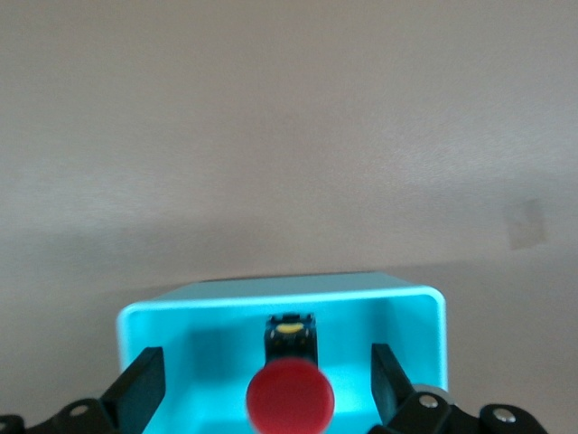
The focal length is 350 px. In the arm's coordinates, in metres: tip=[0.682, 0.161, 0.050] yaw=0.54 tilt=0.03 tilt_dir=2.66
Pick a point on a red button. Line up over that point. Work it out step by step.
Red button: at (291, 400)
Spot straight below the gripper: (269, 353)
Gap right in the picture ≈ 0.011 m
Gap up in the picture ≈ -0.009 m
Picture right, in the arm's axes = (cos(yaw), sin(yaw)) = (cos(0.54), sin(0.54)) = (0.858, 0.514)
Picture up, in the arm's axes = (-sin(yaw), cos(yaw)) = (-0.514, 0.858)
Move = gap right × picture right + gap up × picture up = 0.011 × (0.858, 0.514) + (-0.009) × (-0.514, 0.858) = (0.014, -0.002) m
Target = tip + move = (0.682, 0.161) + (0.014, -0.002) = (0.696, 0.159) m
Length of the move = √(0.014² + (-0.002)²) = 0.014 m
Lined up before moving (within 0.02 m)? 0.014 < 0.02, so yes
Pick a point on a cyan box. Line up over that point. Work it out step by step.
Cyan box: at (415, 316)
Spot straight below the gripper: (269, 353)
Gap right in the picture ≈ 0.073 m
Gap up in the picture ≈ 0.012 m
Picture right, in the arm's axes = (cos(yaw), sin(yaw)) = (cos(0.54), sin(0.54)) = (0.858, 0.514)
Picture up, in the arm's axes = (-sin(yaw), cos(yaw)) = (-0.514, 0.858)
Move = gap right × picture right + gap up × picture up = 0.073 × (0.858, 0.514) + 0.012 × (-0.514, 0.858) = (0.056, 0.048) m
Target = tip + move = (0.682, 0.161) + (0.056, 0.048) = (0.738, 0.209) m
Length of the move = √(0.056² + 0.048²) = 0.074 m
Lined up before moving (within 0.02 m)? 0.074 ≥ 0.02, so no
